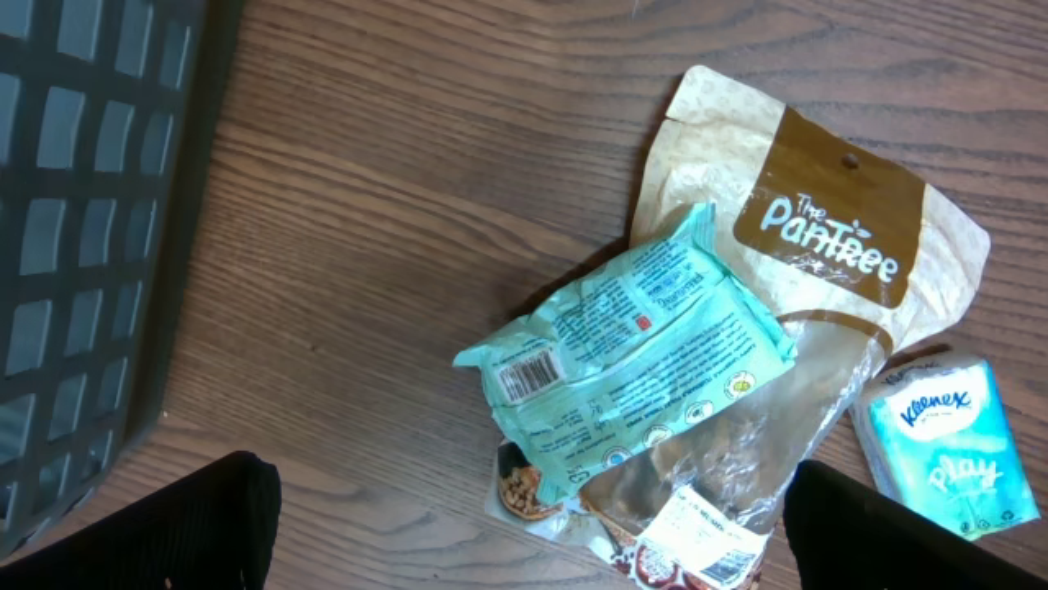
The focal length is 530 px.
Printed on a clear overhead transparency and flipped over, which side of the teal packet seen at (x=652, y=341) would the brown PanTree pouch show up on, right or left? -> left
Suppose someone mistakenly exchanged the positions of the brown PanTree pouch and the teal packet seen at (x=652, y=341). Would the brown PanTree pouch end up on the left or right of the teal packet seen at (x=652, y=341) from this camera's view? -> left
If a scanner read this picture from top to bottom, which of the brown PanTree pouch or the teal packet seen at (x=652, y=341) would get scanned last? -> the teal packet
